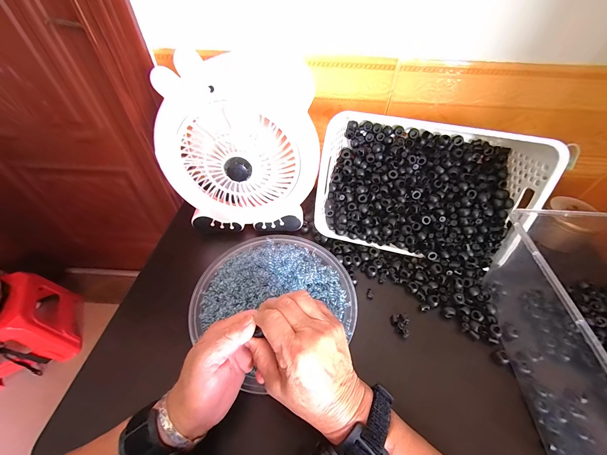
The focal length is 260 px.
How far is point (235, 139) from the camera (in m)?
0.363
